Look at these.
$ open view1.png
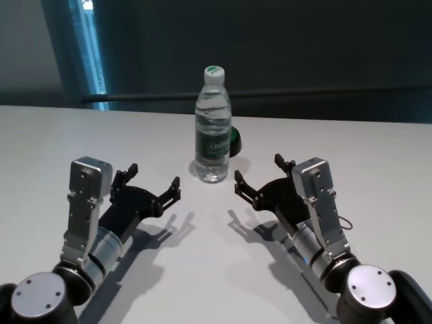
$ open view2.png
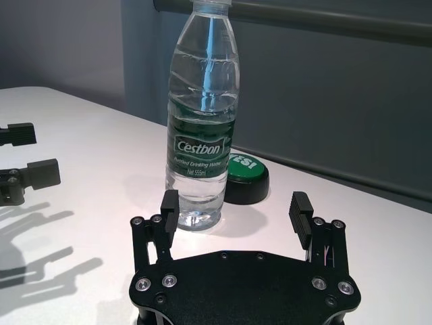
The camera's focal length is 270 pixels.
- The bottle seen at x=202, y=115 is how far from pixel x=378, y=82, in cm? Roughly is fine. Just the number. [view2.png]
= 58
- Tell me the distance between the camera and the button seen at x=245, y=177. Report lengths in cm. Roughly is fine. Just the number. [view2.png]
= 31
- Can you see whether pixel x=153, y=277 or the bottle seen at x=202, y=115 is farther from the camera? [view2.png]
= bottle seen at x=202, y=115
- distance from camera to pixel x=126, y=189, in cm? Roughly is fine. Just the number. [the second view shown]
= 32
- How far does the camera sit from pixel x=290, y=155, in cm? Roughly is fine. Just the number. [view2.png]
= 77
